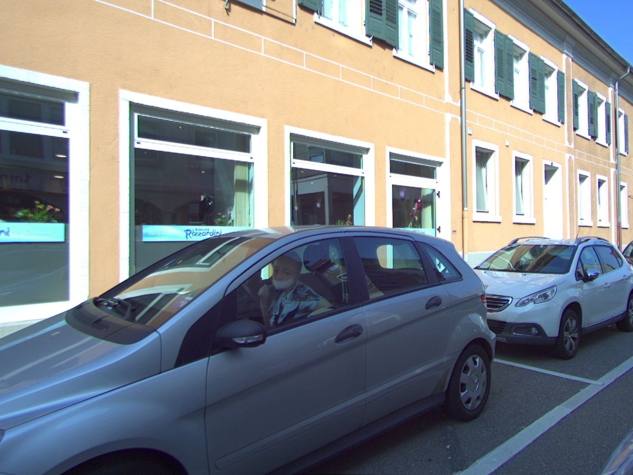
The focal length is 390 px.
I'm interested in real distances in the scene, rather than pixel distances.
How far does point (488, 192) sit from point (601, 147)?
852cm

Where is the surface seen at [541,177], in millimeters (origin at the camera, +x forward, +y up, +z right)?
(11839, 1786, 6918)

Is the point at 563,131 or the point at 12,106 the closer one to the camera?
the point at 12,106

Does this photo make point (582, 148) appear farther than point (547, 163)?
Yes

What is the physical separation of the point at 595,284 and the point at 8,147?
1118 cm

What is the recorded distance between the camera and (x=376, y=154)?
24.9ft

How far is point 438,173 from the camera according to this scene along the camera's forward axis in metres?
8.93

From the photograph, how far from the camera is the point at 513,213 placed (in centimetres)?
1077

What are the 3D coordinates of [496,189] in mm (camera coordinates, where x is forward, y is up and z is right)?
(10347, 1249, 4816)

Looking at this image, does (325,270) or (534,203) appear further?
(534,203)

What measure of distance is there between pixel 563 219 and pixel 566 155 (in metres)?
2.12

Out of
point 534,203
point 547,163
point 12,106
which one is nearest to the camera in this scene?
point 12,106

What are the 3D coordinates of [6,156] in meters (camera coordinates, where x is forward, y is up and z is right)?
(8.79, 1.71, -6.74)

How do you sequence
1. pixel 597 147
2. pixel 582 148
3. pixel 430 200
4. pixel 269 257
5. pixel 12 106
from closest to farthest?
pixel 269 257 < pixel 12 106 < pixel 430 200 < pixel 582 148 < pixel 597 147

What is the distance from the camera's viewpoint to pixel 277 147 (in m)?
6.24

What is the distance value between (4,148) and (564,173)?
51.5 feet

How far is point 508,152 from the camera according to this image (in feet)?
35.1

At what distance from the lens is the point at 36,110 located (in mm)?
5917

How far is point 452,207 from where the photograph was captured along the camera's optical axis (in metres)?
9.01

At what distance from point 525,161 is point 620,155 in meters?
8.24

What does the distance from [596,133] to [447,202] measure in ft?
33.3

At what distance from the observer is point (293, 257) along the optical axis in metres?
2.79

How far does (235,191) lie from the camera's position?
6.41 meters
